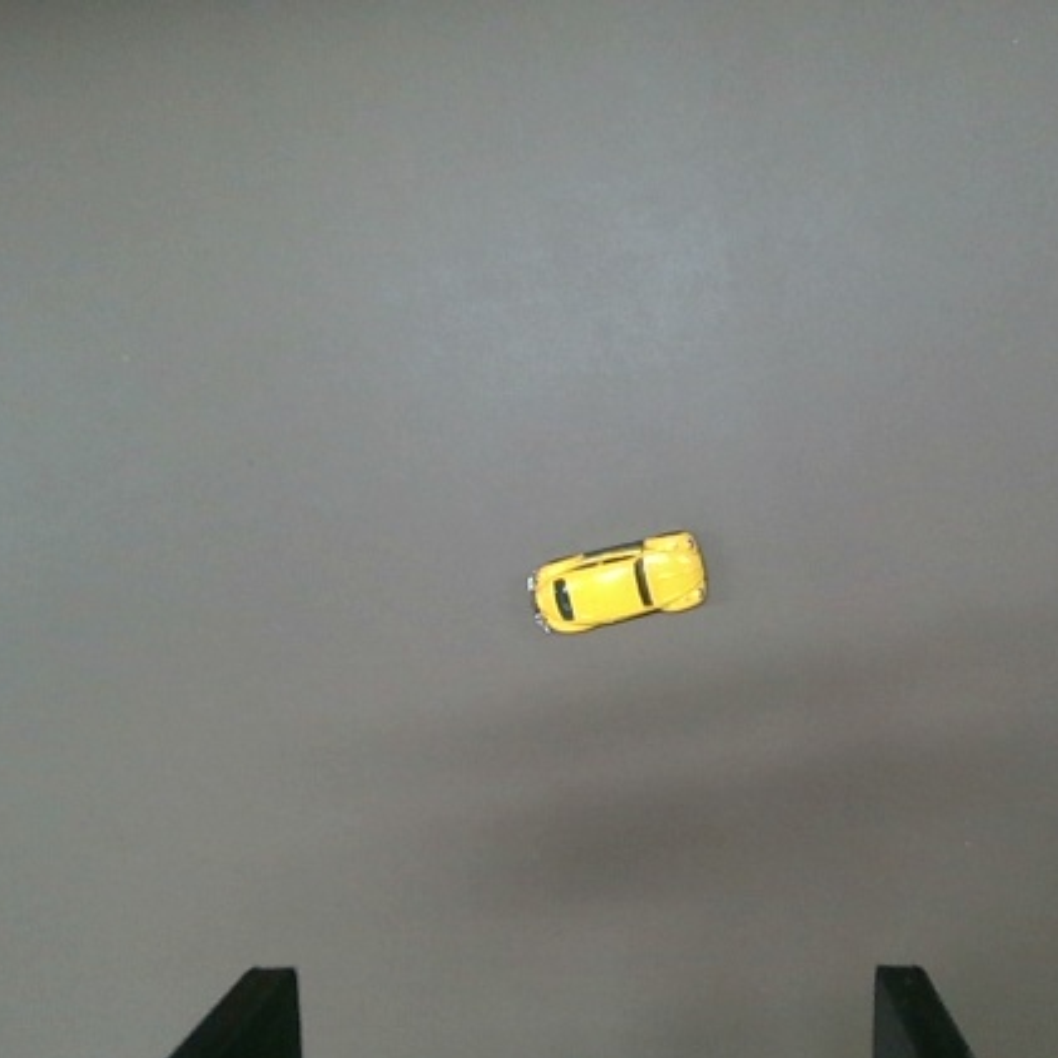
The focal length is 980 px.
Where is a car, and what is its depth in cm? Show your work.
Location: (619, 579)
Edges: (533, 603), (705, 566)
Span in pixels = √((705 - 533)² + (603 - 566)²) = 176 px
Actual span ≈ 10.9 cm
Depth = focal length · actual span / span in pixels = 980 · 10.9 / 176 = 60.7 cm
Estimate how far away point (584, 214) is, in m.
0.586
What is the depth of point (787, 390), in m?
0.602
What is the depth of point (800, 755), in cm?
64.1
